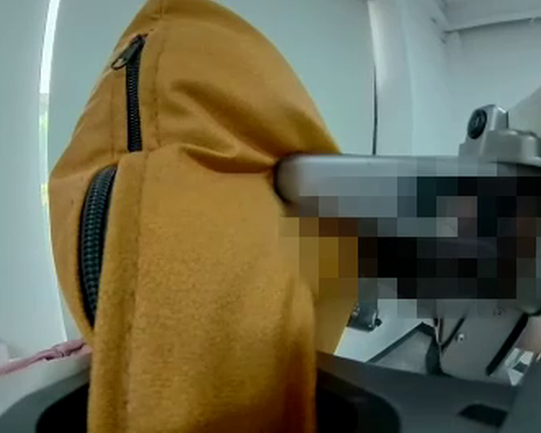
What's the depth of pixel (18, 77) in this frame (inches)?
16.8
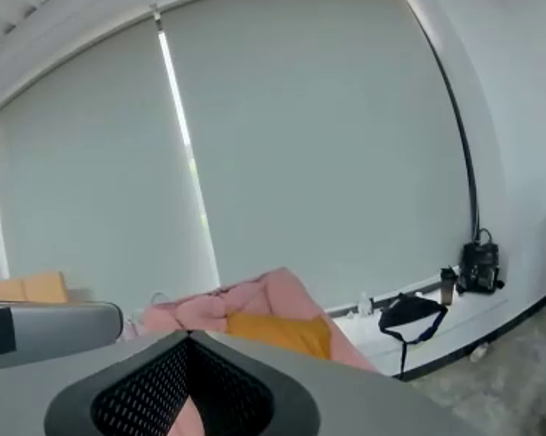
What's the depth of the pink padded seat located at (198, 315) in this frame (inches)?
29.6
